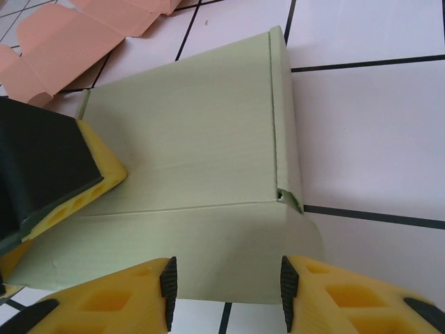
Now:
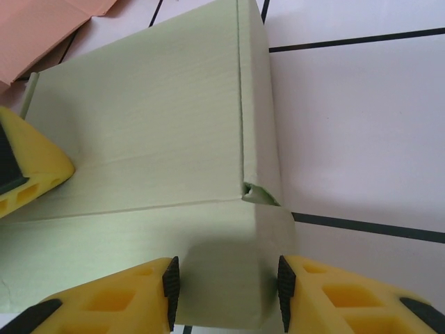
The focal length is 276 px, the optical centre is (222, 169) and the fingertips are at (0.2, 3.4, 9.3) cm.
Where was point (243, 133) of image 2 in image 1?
[276, 149]
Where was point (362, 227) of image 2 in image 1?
[374, 217]
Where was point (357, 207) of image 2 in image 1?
[368, 201]
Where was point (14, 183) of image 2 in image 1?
[94, 181]
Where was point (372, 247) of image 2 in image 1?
[384, 233]
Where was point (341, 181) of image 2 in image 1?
[354, 180]
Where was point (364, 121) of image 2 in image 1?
[374, 131]
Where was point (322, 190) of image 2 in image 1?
[338, 187]
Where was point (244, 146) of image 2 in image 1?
[277, 159]
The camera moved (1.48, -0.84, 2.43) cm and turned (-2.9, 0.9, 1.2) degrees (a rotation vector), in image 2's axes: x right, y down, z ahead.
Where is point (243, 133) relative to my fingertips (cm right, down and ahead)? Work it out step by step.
Match in image 1: (276, 149)
Lens distortion: small
Corrected for the turn = (276, 149) rotated by (2.9, -0.9, -1.2) degrees = (271, 134)
Parallax in x = 271 - 243 = 28 px
Pixels from centre = 271 - 222 = 49 px
Depth = (focal length * move right - pixels from centre * move ahead) / parallax = (276 * 1.48 - 49 * 2.43) / 28 = (408.48 - 119.07) / 28 = 289.41 / 28 = 10.3 cm
Right of the camera = (x - centre x) * depth / focal length = (243 - 222) * 10.3 / 276 = 0.8 cm
Down from the camera = (y - centre y) * depth / focal length = (133 - 169) * 10.3 / 276 = -1.3 cm
From the fingertips = (right, down, depth) - fingertips = (0.8, -1.3, 10.3) - (0.2, 3.4, 9.3) = (0.6, -4.7, 1.0) cm
Between the fingers? no
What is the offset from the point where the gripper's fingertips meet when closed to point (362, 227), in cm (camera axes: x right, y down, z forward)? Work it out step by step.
Match in image 1: (374, 217)
Lens distortion: small
Corrected for the turn = (374, 217) rotated by (2.9, -0.9, -1.2) degrees = (368, 199)
Parallax in y = 199 - 227 = -28 px
Pixels from centre = 199 - 169 = 30 px
Depth = (focal length * move down - pixels from centre * move ahead) / parallax = (276 * (-0.84) - 30 * 2.43) / (-28) = (-231.84 - 72.9) / (-28) = -304.74 / (-28) = 10.9 cm
Right of the camera = (x - centre x) * depth / focal length = (362 - 222) * 10.9 / 276 = 5.5 cm
Down from the camera = (y - centre y) * depth / focal length = (227 - 169) * 10.9 / 276 = 2.3 cm
From the fingertips = (right, down, depth) - fingertips = (5.5, 2.3, 10.9) - (0.2, 3.4, 9.3) = (5.3, -1.1, 1.6) cm
Between the fingers? no
